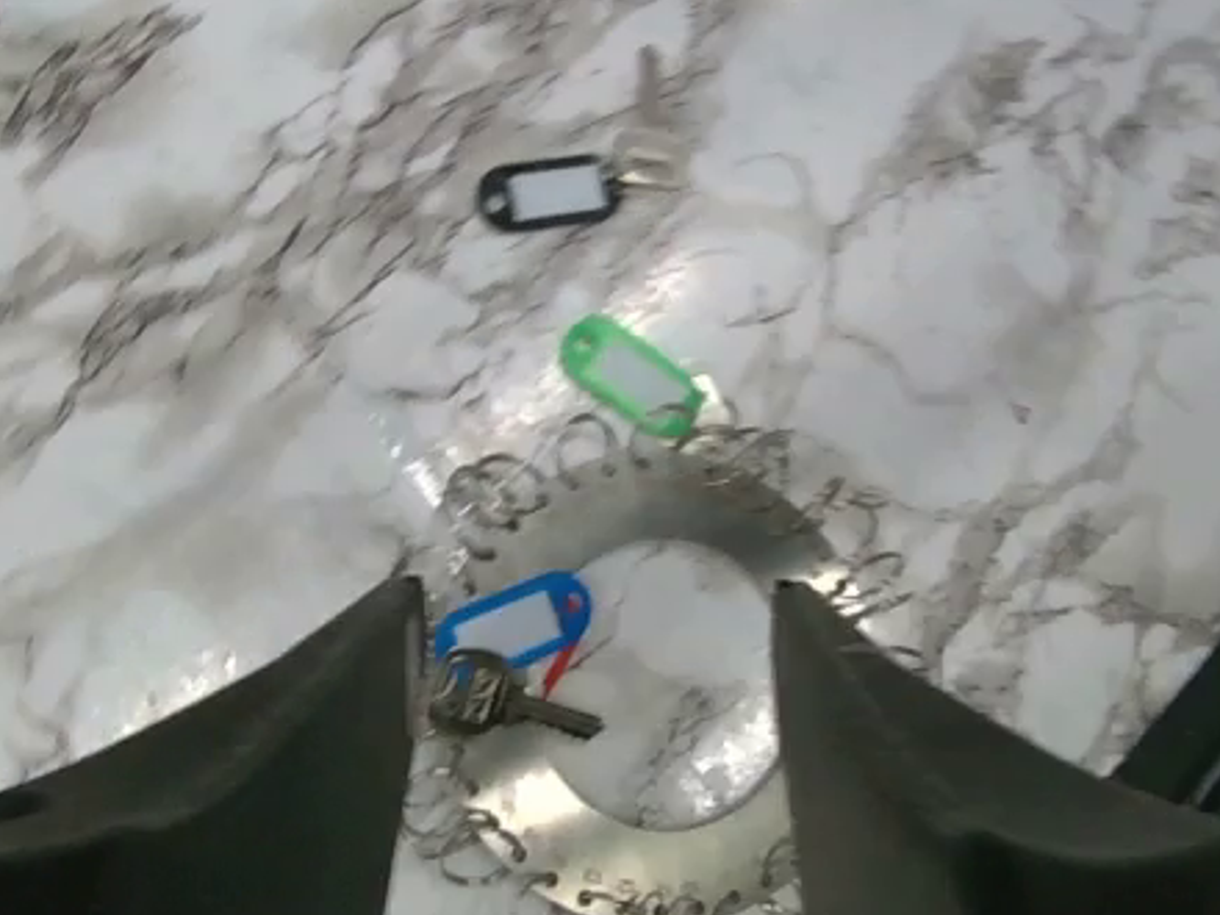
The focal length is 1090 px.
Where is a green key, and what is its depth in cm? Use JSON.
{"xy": [619, 367], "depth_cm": 34.3}
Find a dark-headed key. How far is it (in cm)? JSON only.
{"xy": [483, 694], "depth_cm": 30.2}
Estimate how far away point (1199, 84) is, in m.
0.439
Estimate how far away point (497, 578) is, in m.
0.321
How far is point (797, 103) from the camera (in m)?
0.386
